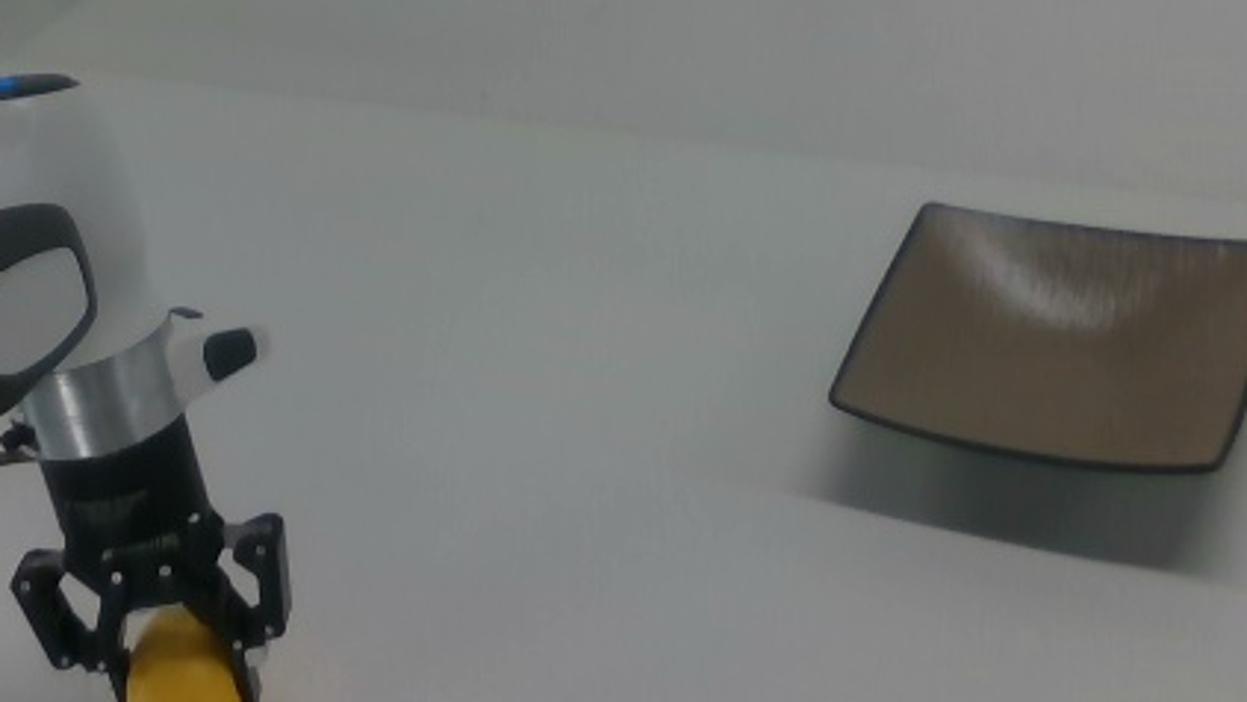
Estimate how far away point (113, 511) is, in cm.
86.1
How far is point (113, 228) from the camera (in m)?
0.82
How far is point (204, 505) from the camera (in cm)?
89.7
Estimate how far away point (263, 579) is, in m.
0.90
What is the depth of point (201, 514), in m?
0.89
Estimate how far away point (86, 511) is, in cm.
86.2
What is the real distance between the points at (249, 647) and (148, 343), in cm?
18.4
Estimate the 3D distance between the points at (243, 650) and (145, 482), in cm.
11.7
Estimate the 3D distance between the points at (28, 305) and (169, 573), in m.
0.20
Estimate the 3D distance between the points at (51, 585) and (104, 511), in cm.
8.3
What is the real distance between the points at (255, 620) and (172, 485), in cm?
9.5
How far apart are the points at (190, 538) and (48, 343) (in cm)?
17.1
